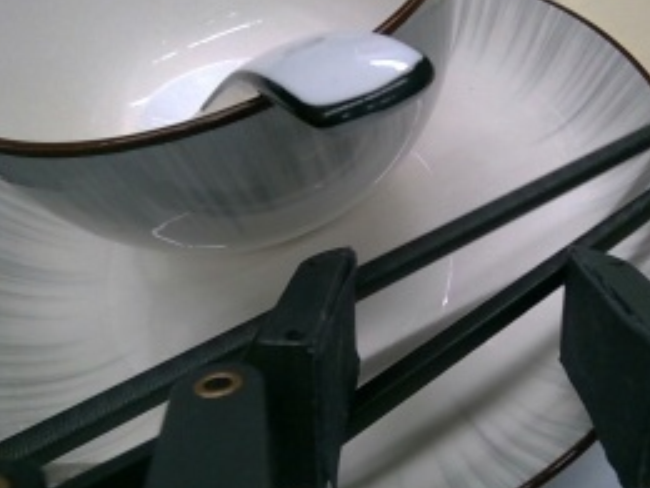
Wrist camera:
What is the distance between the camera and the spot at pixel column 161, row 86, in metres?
0.164 metres
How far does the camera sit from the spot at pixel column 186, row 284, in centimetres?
15.8 centimetres
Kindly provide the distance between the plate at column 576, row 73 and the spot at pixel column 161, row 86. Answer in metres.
0.120 metres
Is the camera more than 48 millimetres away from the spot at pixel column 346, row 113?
yes
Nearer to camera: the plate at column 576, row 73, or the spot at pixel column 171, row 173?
the spot at pixel column 171, row 173
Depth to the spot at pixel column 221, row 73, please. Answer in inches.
6.6 inches
